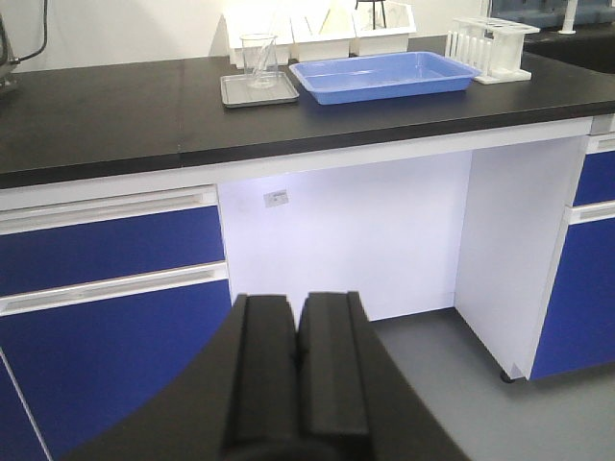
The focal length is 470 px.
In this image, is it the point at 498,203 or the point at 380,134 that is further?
the point at 498,203

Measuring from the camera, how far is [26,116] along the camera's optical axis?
0.891 metres

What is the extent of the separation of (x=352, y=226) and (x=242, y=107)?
507mm

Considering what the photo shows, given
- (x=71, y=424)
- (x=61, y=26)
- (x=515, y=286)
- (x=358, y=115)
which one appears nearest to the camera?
(x=358, y=115)

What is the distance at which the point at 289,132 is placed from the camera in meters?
0.745

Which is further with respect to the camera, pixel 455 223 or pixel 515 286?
pixel 455 223

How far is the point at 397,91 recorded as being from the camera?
86.2cm

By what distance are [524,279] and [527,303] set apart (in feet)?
0.196

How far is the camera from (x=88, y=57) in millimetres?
1287

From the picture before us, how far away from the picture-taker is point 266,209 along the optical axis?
3.871 feet

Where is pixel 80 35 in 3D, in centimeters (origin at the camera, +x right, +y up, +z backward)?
(-57.8, 46.5, -125.8)

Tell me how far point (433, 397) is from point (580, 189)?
2.028 feet

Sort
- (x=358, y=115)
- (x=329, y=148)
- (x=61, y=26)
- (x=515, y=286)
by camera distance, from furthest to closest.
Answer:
1. (x=61, y=26)
2. (x=515, y=286)
3. (x=358, y=115)
4. (x=329, y=148)

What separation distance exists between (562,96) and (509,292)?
0.521m

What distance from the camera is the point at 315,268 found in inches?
50.81

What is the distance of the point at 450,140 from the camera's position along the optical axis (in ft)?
2.557

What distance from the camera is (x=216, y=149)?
0.699 meters

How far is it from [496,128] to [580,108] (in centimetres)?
14.9

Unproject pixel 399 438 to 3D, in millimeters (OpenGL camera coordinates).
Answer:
(15, -34, -71)

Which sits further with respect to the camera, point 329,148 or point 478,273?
point 478,273

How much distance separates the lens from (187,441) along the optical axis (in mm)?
66

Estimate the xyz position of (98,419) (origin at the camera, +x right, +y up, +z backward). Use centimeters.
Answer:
(-37.6, -39.5, -89.5)

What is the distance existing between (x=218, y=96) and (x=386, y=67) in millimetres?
387
